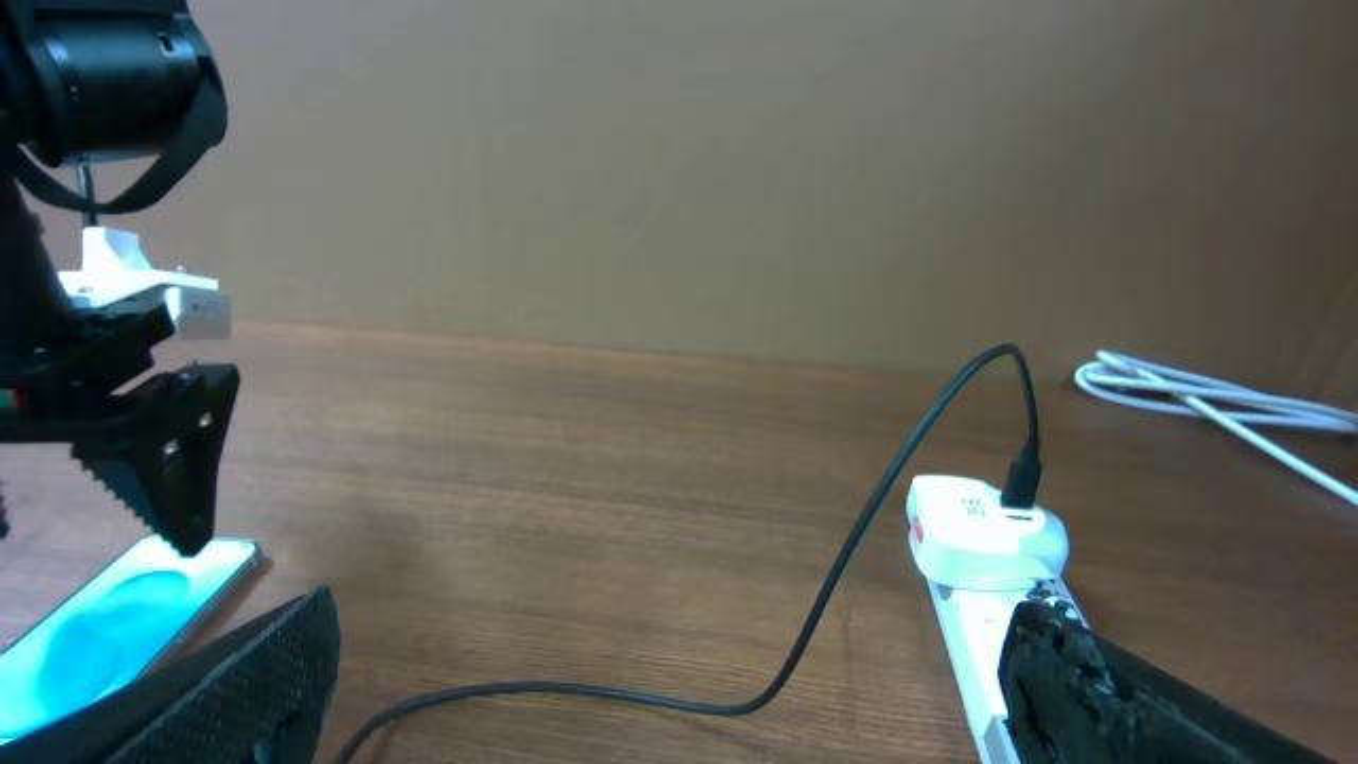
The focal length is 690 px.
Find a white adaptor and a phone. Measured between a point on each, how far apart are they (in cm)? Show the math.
White adaptor: at (987, 548), depth ≈ 32.4 cm
Phone: at (115, 629), depth ≈ 31.1 cm
Difference across the image ≈ 40.5 cm
Depth difference = 32.4 − 31.1 = 1.3 cm
Distance = √(difference across the image² + depth difference²) = √(40.5² + 1.3²) = 40.5 cm
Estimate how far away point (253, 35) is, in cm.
55.2
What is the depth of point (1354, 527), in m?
0.44
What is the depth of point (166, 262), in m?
0.65
